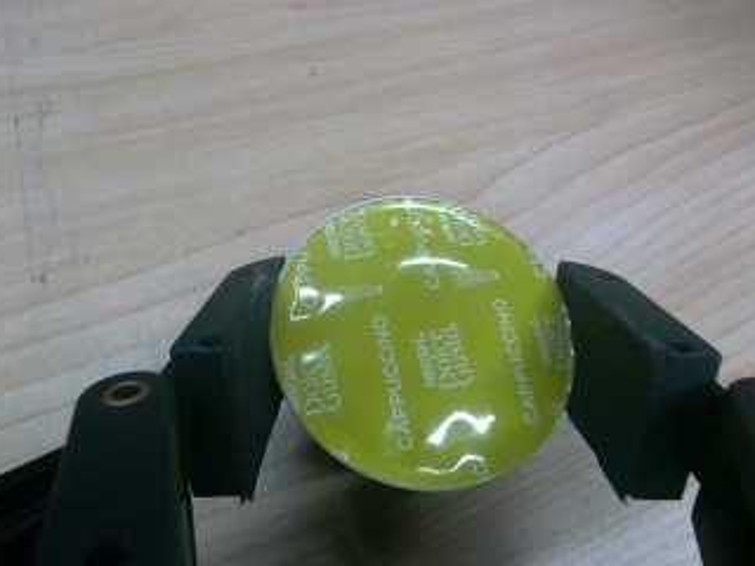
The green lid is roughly 48 mm across.
